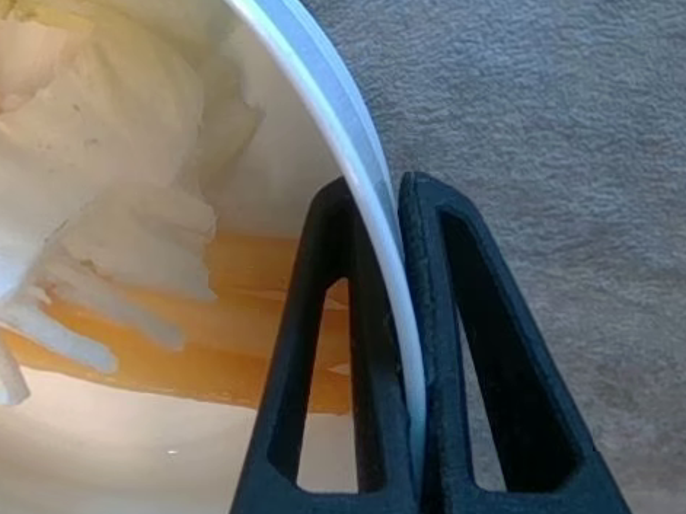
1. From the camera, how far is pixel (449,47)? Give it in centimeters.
71.1 cm
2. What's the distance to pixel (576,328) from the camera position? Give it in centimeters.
78.5 cm
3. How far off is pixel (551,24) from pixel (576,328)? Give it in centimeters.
25.2 cm
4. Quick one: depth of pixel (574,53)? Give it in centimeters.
70.4 cm
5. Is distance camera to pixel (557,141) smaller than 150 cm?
yes
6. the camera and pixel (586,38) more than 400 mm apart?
yes
